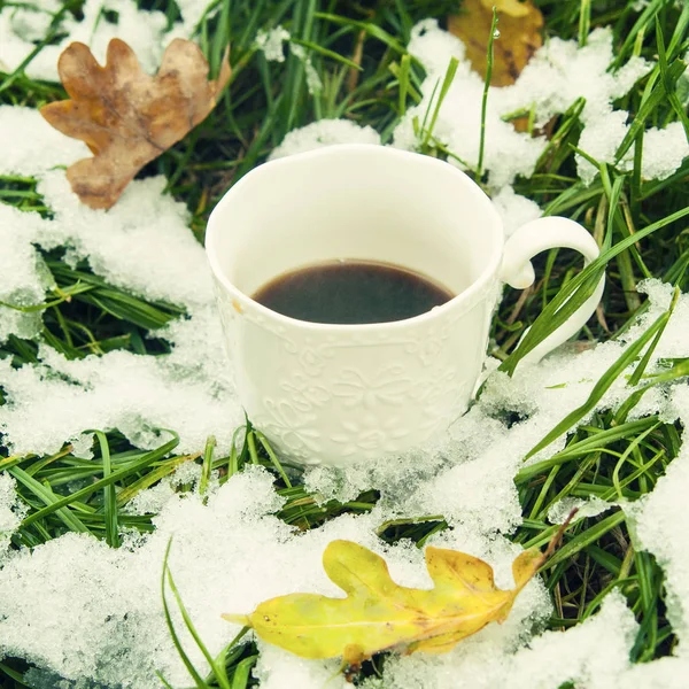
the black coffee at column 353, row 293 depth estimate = 39.8 cm
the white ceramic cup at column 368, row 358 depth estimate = 32.7 cm
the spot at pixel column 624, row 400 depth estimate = 34.7 cm
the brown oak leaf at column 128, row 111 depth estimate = 42.9 cm
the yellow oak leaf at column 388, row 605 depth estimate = 31.3 cm
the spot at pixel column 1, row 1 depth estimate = 47.7 cm
